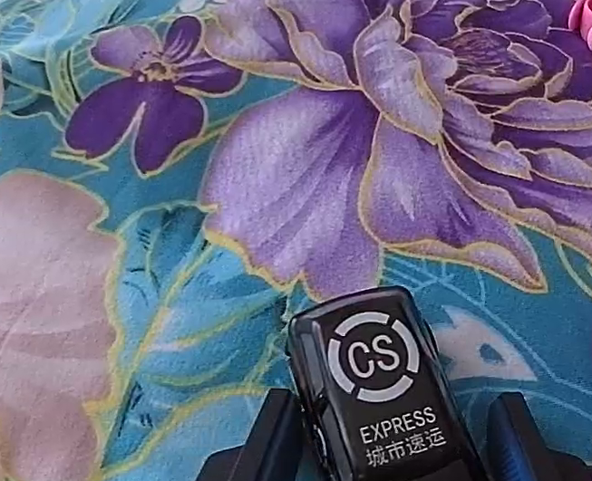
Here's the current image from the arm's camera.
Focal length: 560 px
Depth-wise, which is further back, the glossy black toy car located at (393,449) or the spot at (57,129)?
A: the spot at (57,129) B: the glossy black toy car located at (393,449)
A
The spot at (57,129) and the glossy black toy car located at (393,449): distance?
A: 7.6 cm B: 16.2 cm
B
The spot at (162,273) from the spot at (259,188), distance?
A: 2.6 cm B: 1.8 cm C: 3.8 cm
C
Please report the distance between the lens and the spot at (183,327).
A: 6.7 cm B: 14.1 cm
B
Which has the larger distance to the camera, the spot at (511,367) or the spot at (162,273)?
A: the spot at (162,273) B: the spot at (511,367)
A
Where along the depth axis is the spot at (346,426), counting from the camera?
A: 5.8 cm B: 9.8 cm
B
